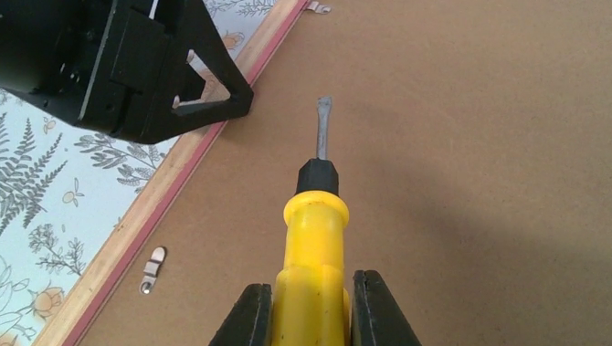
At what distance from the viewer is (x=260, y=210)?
198mm

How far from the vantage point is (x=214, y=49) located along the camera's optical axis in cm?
18.0

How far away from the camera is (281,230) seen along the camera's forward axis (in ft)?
0.625

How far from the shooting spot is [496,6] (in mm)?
227

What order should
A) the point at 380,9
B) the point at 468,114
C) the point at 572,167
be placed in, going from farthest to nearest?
the point at 380,9 > the point at 468,114 > the point at 572,167

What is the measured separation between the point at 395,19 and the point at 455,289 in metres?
0.160

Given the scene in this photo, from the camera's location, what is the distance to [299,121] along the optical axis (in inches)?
8.58

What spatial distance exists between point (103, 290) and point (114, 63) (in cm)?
11.8

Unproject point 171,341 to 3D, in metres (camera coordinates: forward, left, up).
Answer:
(0.178, 0.063, -0.078)

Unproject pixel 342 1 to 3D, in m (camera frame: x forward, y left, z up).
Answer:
(0.258, -0.024, 0.113)

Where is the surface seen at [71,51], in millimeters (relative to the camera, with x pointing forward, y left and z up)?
(142, 89, 46)

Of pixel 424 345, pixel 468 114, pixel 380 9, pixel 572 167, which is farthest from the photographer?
pixel 380 9

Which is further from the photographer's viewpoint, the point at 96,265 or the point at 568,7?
the point at 568,7

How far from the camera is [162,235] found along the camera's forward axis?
20.7 cm

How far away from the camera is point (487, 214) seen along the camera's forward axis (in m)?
0.175

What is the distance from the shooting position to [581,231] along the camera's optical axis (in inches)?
6.48

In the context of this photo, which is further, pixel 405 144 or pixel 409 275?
pixel 405 144

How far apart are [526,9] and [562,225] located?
12.6cm

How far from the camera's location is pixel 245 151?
21.6 centimetres

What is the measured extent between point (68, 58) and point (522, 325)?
20.0 centimetres

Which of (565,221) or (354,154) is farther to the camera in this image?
(354,154)

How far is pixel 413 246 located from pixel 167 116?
0.121 m

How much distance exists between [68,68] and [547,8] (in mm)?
240
